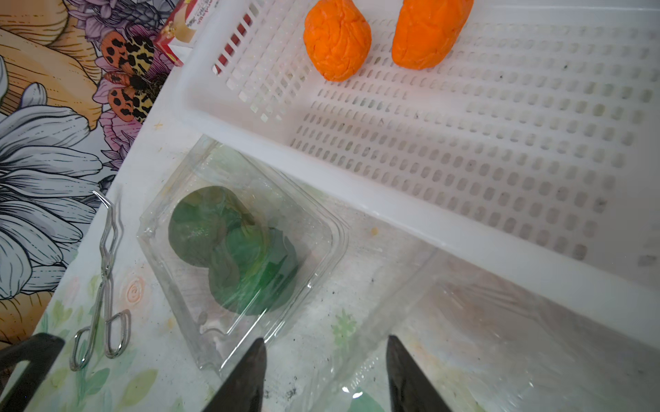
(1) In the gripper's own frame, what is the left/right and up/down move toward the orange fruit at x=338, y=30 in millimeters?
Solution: Right: 11 millimeters; up: 136 millimeters
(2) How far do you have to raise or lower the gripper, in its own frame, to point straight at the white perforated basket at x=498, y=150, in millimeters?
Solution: Up: 48 millimeters
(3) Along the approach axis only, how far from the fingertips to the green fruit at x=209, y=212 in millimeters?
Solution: About 122 millimeters
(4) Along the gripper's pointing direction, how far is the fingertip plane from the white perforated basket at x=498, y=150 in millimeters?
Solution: About 124 millimeters
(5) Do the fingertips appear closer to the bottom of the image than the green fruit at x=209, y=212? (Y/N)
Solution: Y
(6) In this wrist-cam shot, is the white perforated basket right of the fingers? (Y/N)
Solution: Y
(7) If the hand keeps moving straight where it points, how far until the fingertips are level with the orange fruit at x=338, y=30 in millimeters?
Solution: About 206 millimeters
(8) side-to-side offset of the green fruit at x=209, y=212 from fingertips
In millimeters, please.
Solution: Left: 103 millimeters
